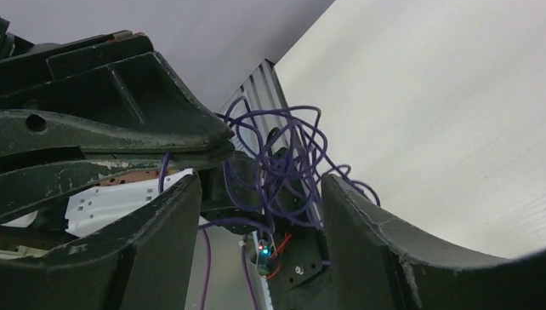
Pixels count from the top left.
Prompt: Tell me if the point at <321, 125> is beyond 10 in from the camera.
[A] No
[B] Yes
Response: B

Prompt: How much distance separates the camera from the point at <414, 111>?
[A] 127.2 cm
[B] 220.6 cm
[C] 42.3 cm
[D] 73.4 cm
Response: C

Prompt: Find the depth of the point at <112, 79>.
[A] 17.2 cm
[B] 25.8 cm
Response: A

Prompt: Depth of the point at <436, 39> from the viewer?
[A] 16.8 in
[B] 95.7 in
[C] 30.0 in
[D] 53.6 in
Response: A

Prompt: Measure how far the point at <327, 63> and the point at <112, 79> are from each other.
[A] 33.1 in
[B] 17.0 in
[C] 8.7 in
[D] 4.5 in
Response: B

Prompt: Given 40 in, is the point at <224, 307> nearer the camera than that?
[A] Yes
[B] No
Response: A

